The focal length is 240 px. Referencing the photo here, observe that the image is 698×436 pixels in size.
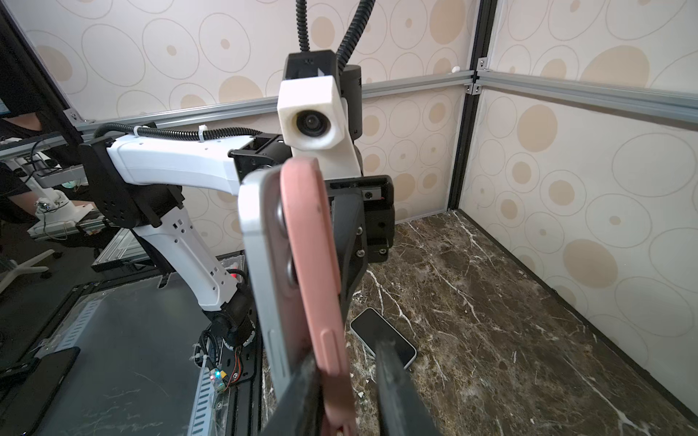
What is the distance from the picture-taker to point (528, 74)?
0.591 m

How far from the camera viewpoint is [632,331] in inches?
19.51

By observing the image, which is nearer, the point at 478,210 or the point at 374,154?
the point at 374,154

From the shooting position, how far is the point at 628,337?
50.2 cm

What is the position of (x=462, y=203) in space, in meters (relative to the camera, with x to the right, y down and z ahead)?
(0.429, -0.045, 0.924)

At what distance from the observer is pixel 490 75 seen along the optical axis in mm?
678

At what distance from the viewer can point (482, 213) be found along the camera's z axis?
2.745 feet

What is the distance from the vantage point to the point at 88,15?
1.537ft

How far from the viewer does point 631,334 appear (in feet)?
1.629

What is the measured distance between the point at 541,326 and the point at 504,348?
0.111m

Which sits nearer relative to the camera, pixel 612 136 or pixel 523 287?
pixel 612 136

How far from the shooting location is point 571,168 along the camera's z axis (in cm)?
54.5

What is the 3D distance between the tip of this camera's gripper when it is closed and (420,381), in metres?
0.482

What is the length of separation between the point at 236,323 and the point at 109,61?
1.880ft

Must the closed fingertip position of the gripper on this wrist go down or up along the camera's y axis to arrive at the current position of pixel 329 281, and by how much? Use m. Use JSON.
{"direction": "up", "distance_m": 0.032}

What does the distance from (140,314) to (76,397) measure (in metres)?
0.182

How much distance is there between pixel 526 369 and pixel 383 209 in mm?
519

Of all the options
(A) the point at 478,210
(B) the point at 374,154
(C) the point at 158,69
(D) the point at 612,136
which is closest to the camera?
(D) the point at 612,136

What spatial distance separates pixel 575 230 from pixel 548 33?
41.7 centimetres

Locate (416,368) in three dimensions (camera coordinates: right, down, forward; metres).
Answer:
(0.137, 0.291, 0.498)

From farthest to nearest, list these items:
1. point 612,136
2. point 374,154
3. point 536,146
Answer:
1. point 374,154
2. point 536,146
3. point 612,136

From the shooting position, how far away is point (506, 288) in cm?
62.8

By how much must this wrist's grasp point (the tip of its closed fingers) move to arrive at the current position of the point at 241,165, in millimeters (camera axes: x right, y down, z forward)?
(-118, -103, 176)

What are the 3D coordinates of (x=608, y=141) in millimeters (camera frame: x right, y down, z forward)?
(503, -135, 472)

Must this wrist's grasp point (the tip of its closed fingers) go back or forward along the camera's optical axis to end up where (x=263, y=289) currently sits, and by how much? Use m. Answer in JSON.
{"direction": "back", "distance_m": 0.022}

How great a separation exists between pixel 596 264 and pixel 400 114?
585 millimetres

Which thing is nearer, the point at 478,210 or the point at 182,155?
the point at 182,155
